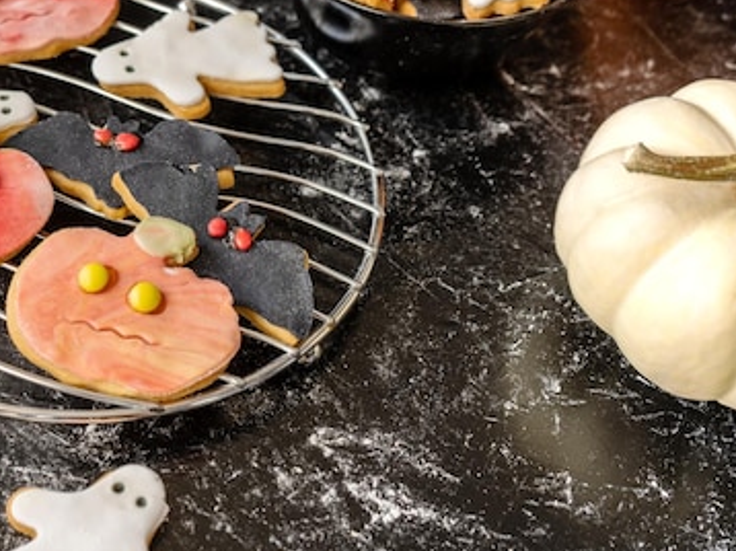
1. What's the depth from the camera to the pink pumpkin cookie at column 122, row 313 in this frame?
about 0.687 meters
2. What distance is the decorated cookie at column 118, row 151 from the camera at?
about 0.735 meters
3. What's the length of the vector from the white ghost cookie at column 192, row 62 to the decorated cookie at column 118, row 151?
about 0.055 meters
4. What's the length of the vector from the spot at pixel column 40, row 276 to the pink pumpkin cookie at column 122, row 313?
about 0.030 meters
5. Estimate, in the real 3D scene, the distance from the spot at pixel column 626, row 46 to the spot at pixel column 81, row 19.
about 0.220 meters
